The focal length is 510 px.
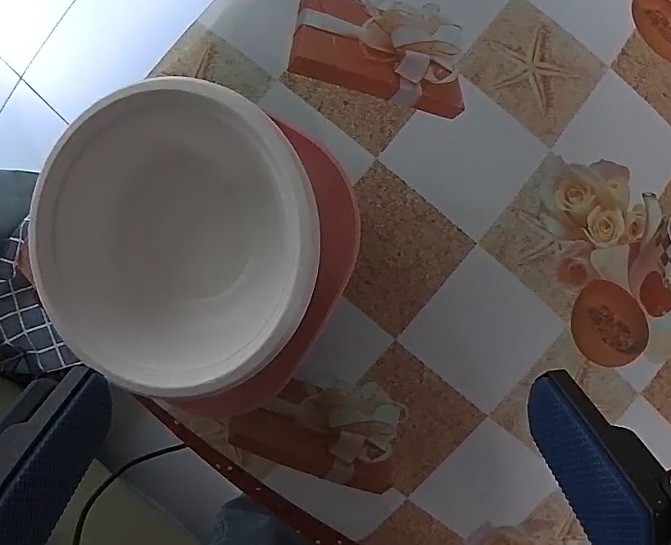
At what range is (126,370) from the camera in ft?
0.66

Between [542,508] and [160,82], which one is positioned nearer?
[160,82]

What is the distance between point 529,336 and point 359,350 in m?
0.09

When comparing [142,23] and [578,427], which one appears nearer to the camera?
[578,427]

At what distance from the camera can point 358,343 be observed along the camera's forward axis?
0.837 ft

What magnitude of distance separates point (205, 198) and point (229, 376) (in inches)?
3.39

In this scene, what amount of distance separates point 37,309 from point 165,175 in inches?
25.28

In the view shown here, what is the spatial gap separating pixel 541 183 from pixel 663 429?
16.4 centimetres

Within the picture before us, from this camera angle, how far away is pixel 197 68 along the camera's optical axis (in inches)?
9.76

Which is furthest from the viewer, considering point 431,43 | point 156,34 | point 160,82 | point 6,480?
point 156,34

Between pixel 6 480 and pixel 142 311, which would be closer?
pixel 6 480

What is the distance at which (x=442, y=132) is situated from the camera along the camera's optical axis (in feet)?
0.80

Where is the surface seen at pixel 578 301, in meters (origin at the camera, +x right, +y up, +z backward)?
(0.127, -0.017, -0.243)

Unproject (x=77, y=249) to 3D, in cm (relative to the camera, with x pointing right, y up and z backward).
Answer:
(-12.0, 0.9, -21.4)

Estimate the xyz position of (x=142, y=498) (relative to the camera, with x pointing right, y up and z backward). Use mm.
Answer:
(-337, -410, -793)

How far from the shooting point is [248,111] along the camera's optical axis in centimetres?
18.2

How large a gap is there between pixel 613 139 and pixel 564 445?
0.658 feet

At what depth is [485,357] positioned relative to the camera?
250 mm

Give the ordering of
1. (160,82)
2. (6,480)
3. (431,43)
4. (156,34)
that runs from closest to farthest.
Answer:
1. (6,480)
2. (160,82)
3. (431,43)
4. (156,34)

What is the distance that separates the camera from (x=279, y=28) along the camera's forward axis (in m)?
0.24

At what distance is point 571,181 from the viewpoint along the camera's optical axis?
238mm

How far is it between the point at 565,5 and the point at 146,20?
0.81 metres

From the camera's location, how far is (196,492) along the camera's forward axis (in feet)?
2.83
